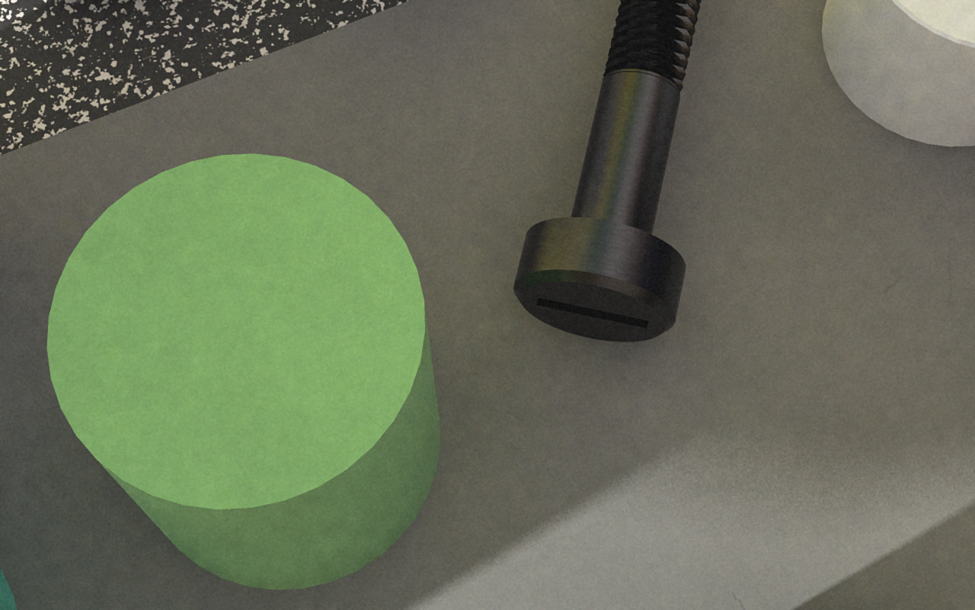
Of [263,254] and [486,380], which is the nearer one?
[263,254]

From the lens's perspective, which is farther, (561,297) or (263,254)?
(561,297)

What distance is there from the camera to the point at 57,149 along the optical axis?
0.32 m

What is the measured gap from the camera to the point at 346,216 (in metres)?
0.24

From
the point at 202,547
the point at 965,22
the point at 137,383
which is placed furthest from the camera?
the point at 965,22

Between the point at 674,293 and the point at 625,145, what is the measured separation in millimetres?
30

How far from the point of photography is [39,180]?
317mm

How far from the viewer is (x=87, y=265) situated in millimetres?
242

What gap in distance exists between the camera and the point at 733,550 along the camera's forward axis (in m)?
0.29

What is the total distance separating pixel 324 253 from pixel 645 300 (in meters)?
0.06

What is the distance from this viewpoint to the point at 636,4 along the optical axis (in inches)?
12.01

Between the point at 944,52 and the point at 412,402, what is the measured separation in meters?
0.12

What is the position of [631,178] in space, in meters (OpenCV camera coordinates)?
(0.026, -0.023, 0.291)

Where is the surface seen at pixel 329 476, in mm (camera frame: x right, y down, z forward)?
(-23, 25, 230)

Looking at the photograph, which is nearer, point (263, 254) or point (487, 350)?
point (263, 254)

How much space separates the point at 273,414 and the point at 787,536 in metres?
0.11

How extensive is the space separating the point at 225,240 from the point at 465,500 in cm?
7.7

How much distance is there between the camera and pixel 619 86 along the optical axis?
0.30 m

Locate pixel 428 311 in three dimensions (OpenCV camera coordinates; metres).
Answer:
(-0.011, 0.001, 0.306)

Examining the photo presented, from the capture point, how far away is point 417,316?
23.9 centimetres

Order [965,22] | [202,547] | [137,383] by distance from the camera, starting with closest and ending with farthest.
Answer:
[137,383] → [202,547] → [965,22]

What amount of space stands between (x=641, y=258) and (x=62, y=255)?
116 millimetres

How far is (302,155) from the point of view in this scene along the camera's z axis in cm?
31.8
